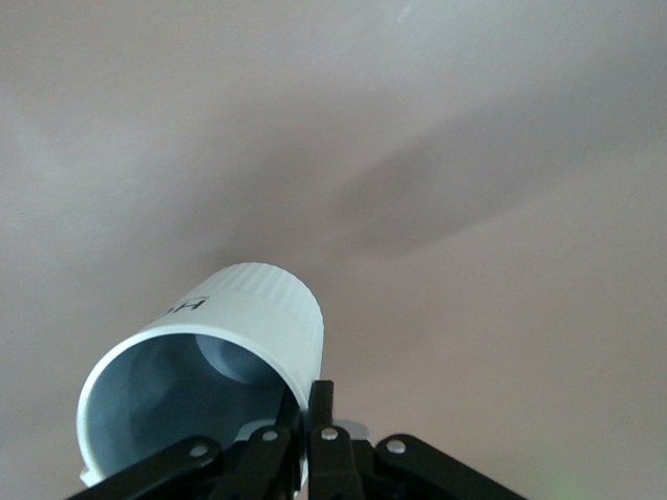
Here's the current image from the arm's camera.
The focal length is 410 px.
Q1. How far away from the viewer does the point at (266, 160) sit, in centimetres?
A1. 32.0 cm

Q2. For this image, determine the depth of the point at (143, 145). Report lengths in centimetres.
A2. 31.8 cm

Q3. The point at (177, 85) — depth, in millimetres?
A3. 300 mm

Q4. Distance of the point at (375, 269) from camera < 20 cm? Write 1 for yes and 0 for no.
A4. 0

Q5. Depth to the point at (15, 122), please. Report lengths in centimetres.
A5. 31.5 cm

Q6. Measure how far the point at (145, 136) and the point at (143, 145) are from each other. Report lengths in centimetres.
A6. 0.7 cm

